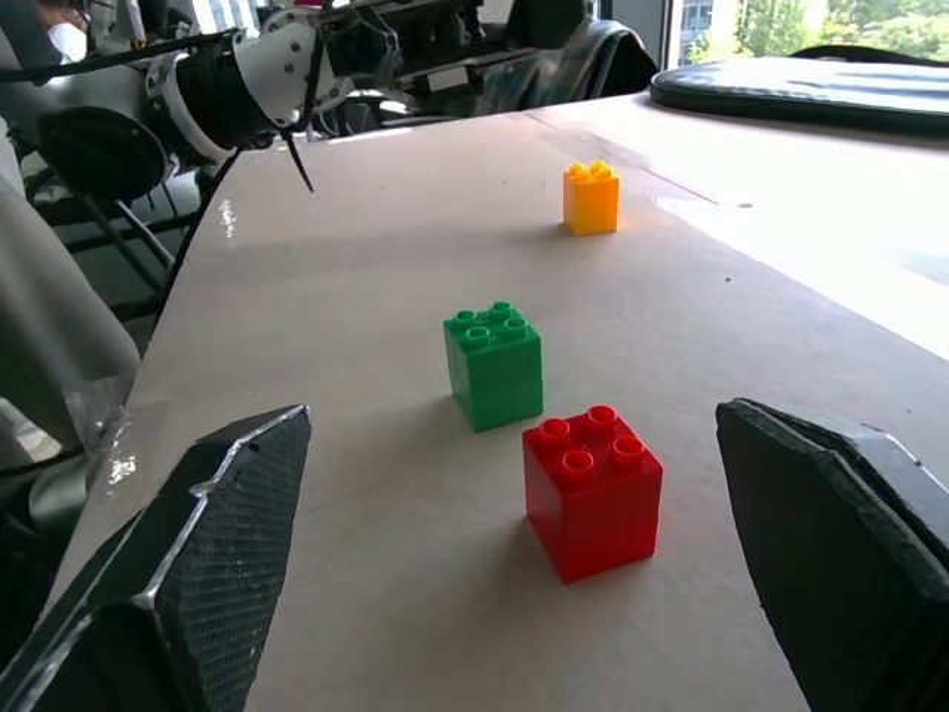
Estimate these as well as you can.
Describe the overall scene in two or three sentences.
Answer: Several toy building blocks stand on a pale tabletop in front of a pair of dark gripper fingers. A robot arm and assorted equipment are visible at the upper left, and daylight comes through a window at the upper right.
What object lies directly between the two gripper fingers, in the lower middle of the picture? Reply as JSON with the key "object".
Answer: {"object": "red toy building block"}
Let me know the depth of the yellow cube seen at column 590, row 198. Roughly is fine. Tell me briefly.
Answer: The yellow cube seen at column 590, row 198 sits about 15 inches away.
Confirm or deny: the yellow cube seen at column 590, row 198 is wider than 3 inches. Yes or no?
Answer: no
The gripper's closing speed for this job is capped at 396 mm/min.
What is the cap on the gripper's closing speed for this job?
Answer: The gripper's closing speed is capped at 396 mm/min.
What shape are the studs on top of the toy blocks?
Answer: The studs are round, like short cylinders.
